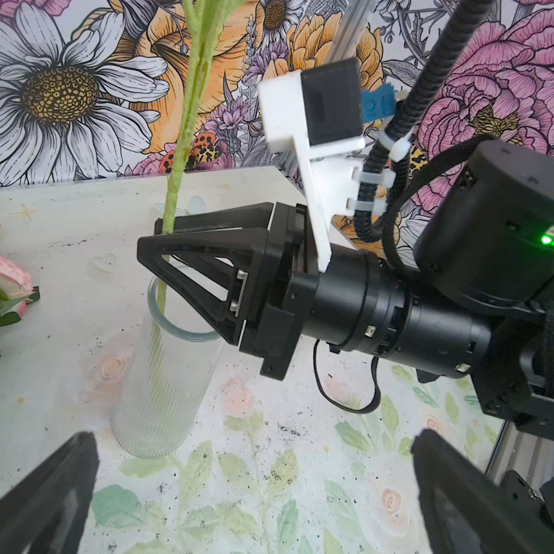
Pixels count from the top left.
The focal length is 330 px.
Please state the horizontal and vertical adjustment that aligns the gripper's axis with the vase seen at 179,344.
Left by 0.049 metres and down by 0.053 metres.
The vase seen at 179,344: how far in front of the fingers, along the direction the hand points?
About 0.112 metres.
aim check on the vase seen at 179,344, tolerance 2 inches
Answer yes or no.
No.
